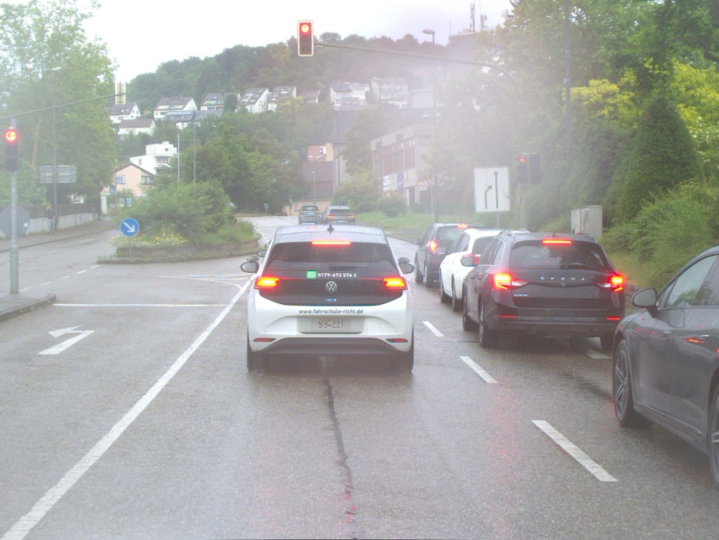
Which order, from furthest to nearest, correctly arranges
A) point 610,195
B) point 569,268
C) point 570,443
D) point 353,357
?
point 610,195 → point 569,268 → point 353,357 → point 570,443

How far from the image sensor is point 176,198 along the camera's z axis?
1995 inches

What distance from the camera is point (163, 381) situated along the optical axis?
15.1 meters

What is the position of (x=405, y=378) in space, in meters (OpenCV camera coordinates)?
(0.47, 1.11, 15.88)

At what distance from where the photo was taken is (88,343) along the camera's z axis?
1988cm

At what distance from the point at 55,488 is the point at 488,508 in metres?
2.61

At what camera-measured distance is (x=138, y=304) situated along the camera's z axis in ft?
92.9

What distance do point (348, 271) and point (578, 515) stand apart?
24.0 feet

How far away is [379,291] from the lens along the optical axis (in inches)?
612

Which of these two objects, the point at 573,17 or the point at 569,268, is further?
the point at 573,17

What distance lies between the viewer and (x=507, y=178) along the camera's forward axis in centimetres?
5423

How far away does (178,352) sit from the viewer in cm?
1886

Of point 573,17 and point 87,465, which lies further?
point 573,17

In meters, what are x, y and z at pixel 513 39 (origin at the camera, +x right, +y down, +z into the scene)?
(7.26, -10.78, 72.62)

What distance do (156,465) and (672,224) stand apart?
25857 millimetres

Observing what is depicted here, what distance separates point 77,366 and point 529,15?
184ft

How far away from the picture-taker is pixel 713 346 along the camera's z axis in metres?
9.69

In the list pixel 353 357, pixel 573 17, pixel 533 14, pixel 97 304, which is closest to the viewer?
pixel 353 357

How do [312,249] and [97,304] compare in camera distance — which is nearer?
[312,249]

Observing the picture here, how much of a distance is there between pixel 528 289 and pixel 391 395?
4547mm

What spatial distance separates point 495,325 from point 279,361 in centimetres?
487

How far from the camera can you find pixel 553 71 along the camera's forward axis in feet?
220

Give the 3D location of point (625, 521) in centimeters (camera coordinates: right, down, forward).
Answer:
(143, 134, 830)
